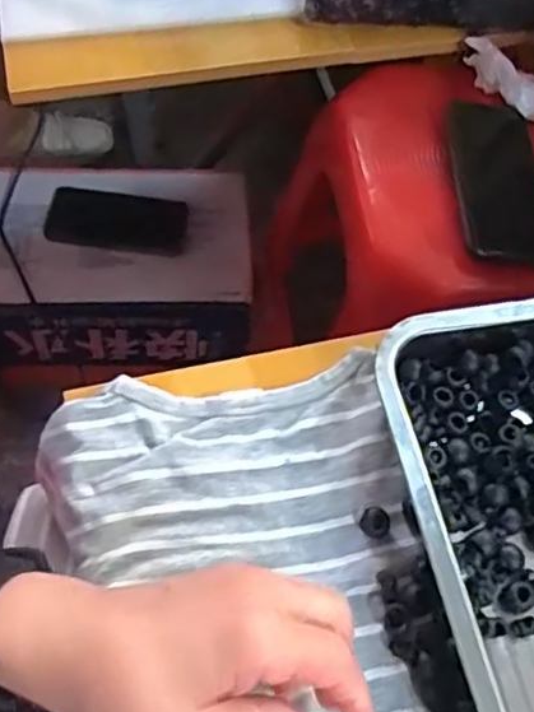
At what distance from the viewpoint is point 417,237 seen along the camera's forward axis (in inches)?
25.86

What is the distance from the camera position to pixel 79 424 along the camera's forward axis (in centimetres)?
43.4

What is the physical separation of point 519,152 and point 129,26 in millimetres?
378

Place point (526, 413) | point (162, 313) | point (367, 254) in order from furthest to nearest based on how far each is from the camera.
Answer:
1. point (162, 313)
2. point (367, 254)
3. point (526, 413)

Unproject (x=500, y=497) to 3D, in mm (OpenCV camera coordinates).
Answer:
(125, 75, 424)

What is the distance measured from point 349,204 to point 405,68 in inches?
5.48

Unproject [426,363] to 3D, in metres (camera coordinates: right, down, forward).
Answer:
(0.092, 0.003, 0.446)

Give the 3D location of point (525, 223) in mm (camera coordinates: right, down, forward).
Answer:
(245, -127, 720)

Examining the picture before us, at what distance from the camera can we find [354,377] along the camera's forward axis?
462 mm

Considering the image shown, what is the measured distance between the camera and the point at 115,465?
426 millimetres

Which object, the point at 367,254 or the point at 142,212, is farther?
the point at 142,212

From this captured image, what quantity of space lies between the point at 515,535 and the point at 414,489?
76mm

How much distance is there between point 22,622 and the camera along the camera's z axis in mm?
319

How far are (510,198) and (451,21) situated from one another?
0.573 ft

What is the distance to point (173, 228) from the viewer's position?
912 millimetres

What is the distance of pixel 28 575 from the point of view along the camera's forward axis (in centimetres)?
34.2

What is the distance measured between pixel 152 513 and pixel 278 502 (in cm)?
6.8

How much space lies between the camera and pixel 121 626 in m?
0.32

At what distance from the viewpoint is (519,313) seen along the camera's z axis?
1.464 feet

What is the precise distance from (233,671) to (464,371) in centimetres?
22.1

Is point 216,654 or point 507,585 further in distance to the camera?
point 507,585

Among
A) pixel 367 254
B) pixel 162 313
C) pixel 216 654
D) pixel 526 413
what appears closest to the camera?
pixel 216 654

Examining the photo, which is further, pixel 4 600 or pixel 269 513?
pixel 269 513
